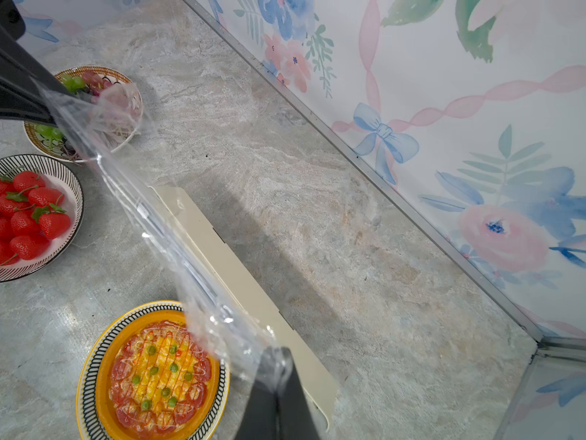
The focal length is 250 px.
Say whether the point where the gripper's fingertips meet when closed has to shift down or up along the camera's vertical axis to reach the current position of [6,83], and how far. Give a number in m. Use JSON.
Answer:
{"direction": "up", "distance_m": 0.107}

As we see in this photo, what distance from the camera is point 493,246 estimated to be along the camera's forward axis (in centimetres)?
48.7

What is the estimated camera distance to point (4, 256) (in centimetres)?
35.2

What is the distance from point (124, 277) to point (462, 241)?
65.1 cm

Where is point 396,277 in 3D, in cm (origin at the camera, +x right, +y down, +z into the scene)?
(19.9, 10.5, 49.0)

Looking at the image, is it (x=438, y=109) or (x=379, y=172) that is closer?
(x=438, y=109)

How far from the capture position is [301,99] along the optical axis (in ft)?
1.940

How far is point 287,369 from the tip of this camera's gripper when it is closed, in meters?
0.017

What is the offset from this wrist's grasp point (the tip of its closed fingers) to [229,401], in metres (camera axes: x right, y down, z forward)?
(-0.096, 0.213, 0.285)

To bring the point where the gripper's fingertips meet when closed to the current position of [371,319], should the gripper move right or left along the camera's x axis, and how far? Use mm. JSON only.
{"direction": "right", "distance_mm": 146}

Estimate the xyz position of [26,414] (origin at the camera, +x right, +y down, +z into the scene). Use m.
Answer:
(-0.378, 0.258, 0.331)

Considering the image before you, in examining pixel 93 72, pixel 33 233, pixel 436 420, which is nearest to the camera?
pixel 33 233

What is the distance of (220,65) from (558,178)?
0.645m

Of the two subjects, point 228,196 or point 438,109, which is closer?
point 438,109

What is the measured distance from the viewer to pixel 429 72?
1.242 feet

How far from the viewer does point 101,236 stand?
41.8cm

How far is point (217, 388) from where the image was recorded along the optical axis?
367 millimetres

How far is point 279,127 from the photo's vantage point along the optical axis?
21.55 inches

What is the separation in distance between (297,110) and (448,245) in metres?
0.437

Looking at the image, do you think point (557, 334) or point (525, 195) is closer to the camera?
point (525, 195)

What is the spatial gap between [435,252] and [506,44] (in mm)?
336

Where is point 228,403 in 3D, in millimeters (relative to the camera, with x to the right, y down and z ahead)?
(-101, 266, 379)

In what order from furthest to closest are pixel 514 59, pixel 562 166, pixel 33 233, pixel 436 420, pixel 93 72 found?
1. pixel 93 72
2. pixel 436 420
3. pixel 33 233
4. pixel 562 166
5. pixel 514 59

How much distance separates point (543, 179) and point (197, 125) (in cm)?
59.5

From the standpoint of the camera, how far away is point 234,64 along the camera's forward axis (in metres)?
0.581

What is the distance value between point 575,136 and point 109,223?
2.259 feet

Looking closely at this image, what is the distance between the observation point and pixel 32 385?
1.120ft
